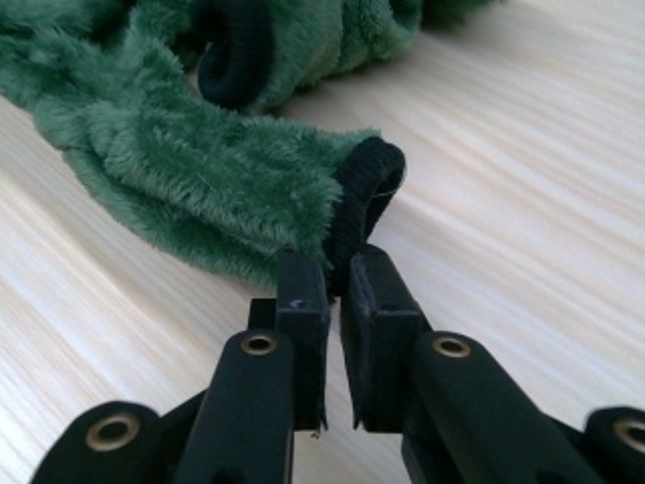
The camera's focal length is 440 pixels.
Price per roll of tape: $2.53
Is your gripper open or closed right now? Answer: My gripper is nearly closed, with only a narrow gap between the jaws.
Work out which of point (543, 216) and the green sleeve at (192, 170) is closer to the camera. Answer: green sleeve at (192, 170)
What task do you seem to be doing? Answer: Grasping or handling a garment by its cuff
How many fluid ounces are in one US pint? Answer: There are 16 US fluid ounces in one US pint.
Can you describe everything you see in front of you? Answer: A fuzzy green garment with black ribbed cuffs lies on a pale surface with a wood-grain look. My black gripper reaches in from the bottom of the view, with its jaw tips at the edge of one of the cuffs.
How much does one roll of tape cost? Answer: One roll of tape costs $2.53.
